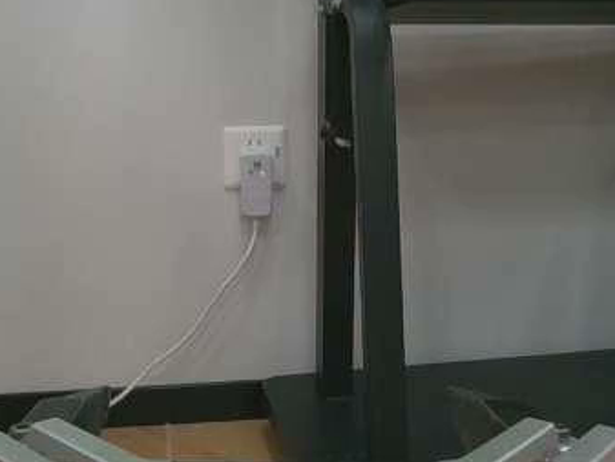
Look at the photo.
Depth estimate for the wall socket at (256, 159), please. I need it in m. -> About 0.950 meters.
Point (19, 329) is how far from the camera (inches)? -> The camera is 38.3 inches from point (19, 329).
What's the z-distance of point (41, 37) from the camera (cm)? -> It's 89.8 centimeters away.
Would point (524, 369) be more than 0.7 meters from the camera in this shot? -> yep
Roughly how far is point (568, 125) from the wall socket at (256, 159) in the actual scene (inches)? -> 18.1 inches
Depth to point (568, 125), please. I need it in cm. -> Somewhere near 106.3 centimeters.
